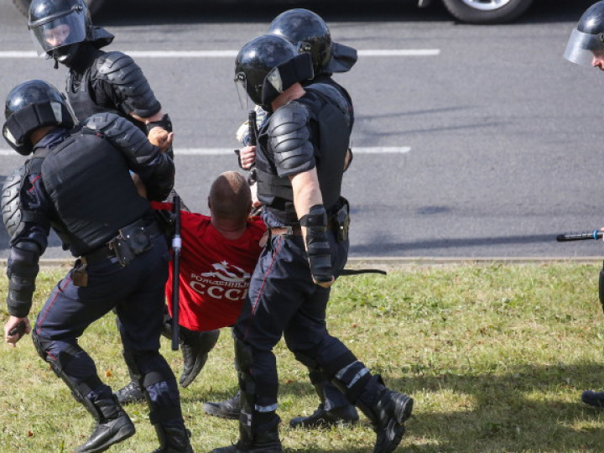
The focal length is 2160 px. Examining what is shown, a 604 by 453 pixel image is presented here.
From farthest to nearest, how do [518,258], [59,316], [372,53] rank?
[372,53]
[518,258]
[59,316]

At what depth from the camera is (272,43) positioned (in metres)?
9.65

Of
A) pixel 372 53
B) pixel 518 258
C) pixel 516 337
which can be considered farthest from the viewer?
pixel 372 53

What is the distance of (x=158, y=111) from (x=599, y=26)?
8.25 feet

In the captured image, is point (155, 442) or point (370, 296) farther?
point (370, 296)

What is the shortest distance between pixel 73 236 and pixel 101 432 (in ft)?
3.13

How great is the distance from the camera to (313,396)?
11.9 metres

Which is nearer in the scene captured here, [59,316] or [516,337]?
[59,316]

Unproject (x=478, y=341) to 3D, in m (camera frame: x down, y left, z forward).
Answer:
(0.69, -1.06, 12.98)

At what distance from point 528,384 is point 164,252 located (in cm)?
263

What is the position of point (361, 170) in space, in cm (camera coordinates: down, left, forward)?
(-50, -53, 1945)

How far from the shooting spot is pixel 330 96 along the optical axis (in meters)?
9.80

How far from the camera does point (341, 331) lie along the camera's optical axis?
43.9 ft

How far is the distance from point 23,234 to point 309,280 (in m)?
1.33

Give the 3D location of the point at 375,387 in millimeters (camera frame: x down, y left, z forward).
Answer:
(763, -347, 10194)

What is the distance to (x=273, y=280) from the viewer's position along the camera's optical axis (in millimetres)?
9805

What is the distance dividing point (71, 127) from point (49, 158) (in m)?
0.49

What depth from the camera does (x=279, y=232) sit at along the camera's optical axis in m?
9.85

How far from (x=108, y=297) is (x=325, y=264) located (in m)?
1.20

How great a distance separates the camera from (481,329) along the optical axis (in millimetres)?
13277

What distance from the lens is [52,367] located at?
10153 millimetres

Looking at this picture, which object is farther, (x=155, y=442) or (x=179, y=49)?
(x=179, y=49)

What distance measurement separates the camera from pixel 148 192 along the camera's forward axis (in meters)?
10.5
